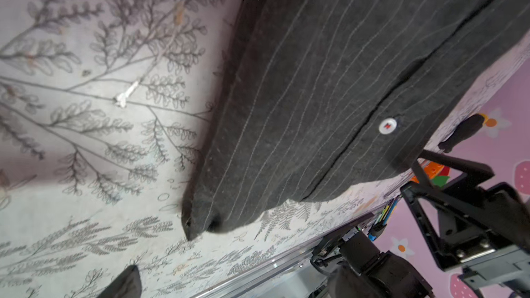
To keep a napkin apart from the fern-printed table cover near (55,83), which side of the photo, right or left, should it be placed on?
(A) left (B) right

B

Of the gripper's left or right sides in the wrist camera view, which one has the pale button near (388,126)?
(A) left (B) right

B

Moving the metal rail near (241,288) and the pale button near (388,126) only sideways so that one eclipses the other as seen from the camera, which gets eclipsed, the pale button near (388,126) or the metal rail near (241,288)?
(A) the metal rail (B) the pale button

A

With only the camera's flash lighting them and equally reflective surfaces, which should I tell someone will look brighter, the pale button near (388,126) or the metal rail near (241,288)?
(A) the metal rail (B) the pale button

B

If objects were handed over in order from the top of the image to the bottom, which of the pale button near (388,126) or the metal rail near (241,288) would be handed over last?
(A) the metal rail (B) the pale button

A

